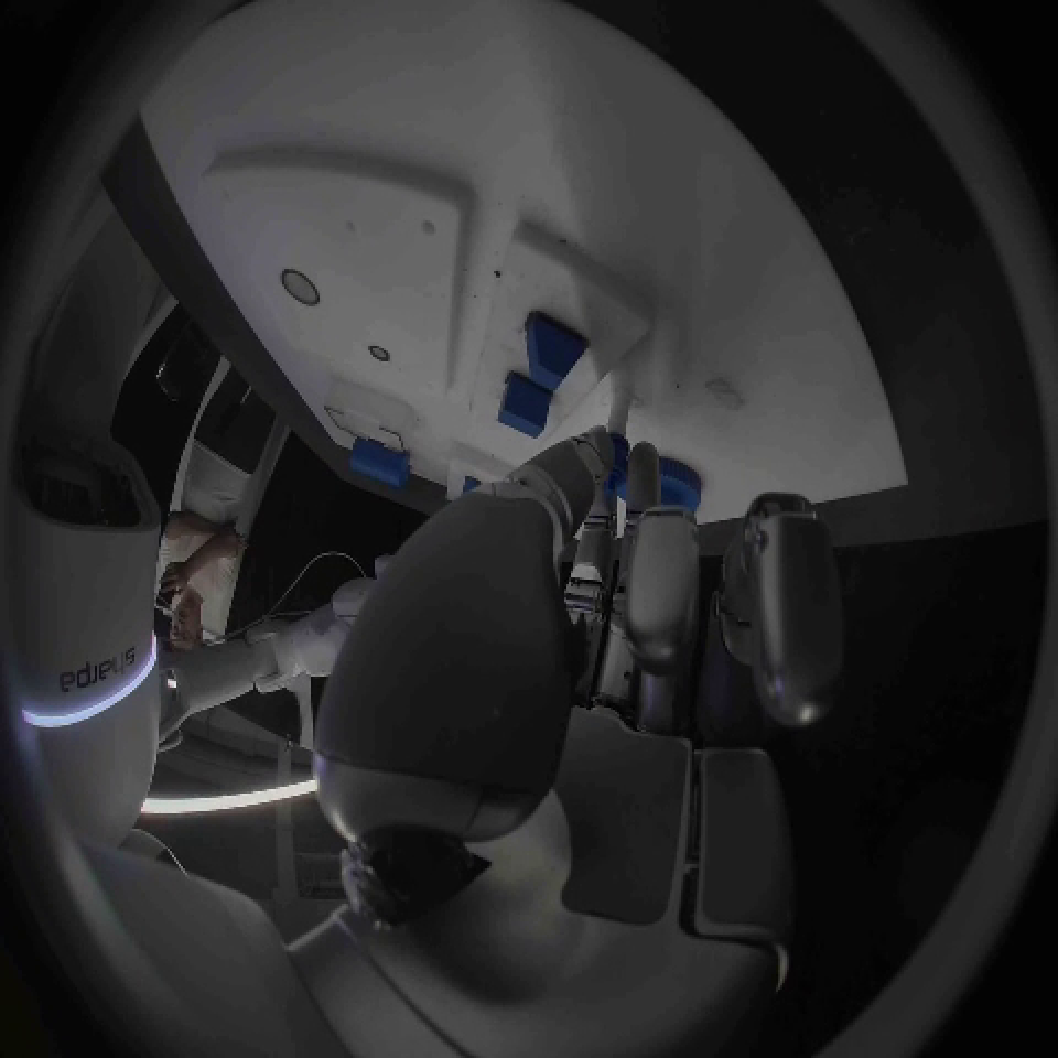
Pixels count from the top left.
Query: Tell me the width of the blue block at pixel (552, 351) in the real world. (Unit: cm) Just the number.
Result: 1.6
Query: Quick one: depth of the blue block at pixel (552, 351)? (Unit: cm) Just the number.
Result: 9.3
